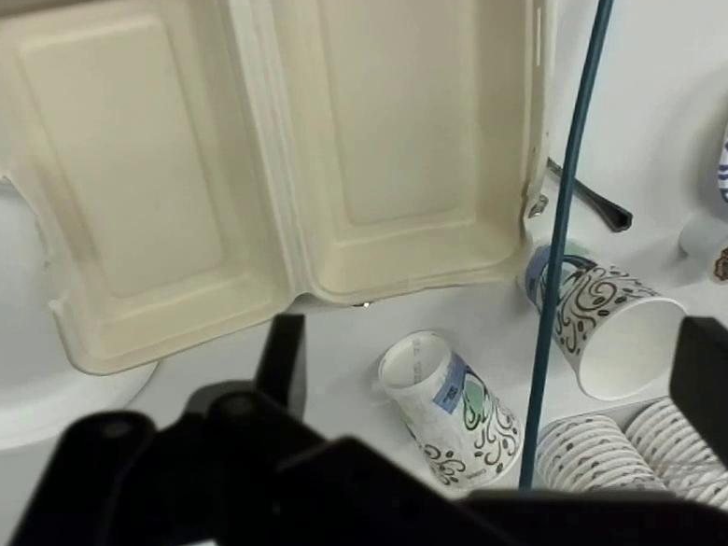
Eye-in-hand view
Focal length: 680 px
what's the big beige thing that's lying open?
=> a takeout container
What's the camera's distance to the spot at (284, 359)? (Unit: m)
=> 0.13
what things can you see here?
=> takeout container, paper cups, plate, utensil, teal rod, gripper
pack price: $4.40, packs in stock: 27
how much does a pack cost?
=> a pack costs $4.40.
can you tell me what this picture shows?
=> a robot gripper is over a white surface with an open takeout container, some patterned paper cups and a thin teal rod.
